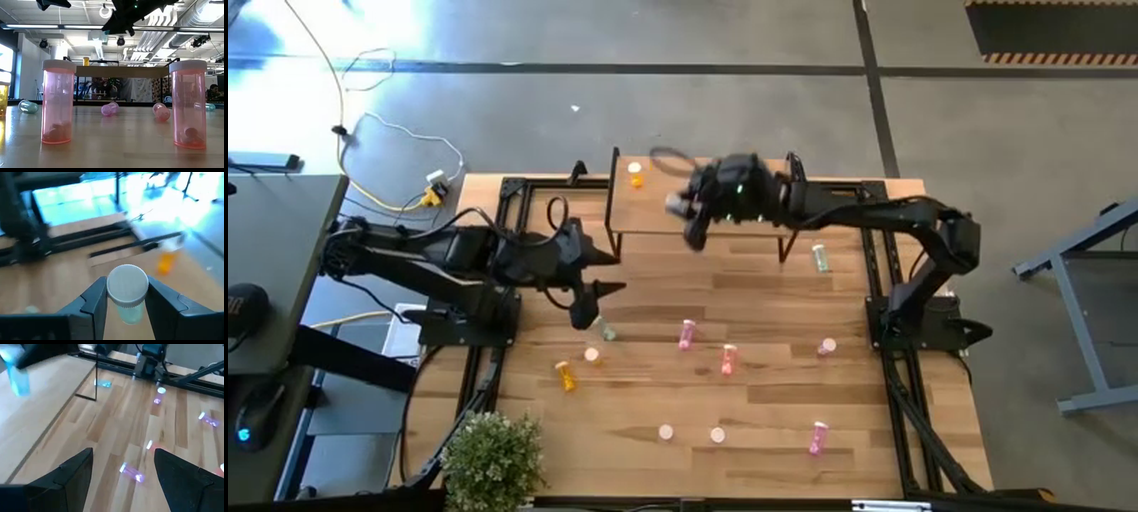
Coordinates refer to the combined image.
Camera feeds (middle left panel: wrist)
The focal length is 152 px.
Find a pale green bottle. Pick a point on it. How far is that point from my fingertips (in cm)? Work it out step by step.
Where the fingertips would meet: pixel (127, 281), depth ≈ 10.9 cm
Pale green bottle: pixel (128, 294), depth ≈ 8.6 cm
Ahead = object depth - fingertip depth = 8.6 - 10.9 = -2.3 cm
Right of the fingertips ≈ -0.1 cm
Down from the fingertips ≈ 0.3 cm
Straight-line distance = √(ahead² + right² + down²) = √((-2.3)² + (-0.1)² + 0.3²) = 2.3 cm
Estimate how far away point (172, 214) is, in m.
2.33
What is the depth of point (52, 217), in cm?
234.6
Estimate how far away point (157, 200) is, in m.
2.68
